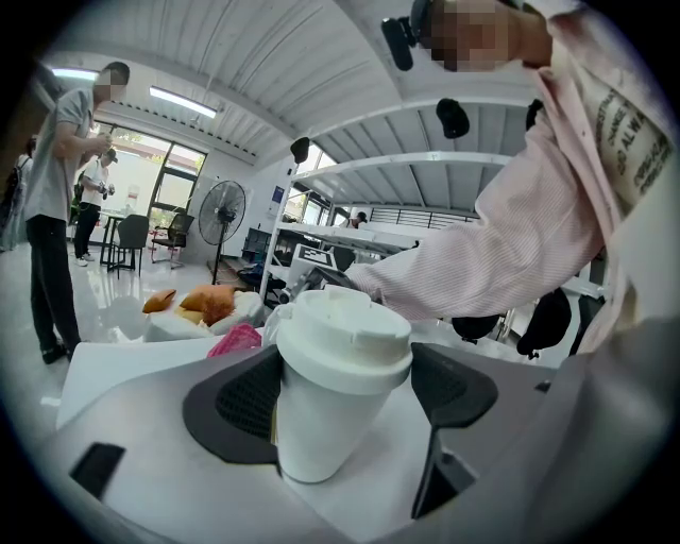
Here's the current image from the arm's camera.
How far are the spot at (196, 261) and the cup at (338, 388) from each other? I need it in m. 4.221 meters
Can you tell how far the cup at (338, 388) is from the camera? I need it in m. 0.055 meters
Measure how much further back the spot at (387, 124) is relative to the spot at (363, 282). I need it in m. 0.613 meters
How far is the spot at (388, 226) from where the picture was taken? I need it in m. 6.331 meters
